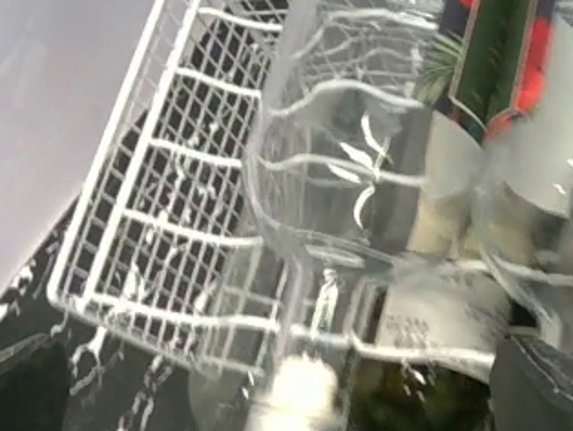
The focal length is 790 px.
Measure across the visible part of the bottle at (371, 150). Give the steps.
True size ≈ 8.7 cm
Edge pixels: (256, 120), (474, 177)
Size in the image = √((474 - 256)² + (177 - 120)²) = 225 px
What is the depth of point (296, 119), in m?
0.29
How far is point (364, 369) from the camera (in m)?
0.37
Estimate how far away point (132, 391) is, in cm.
49.3
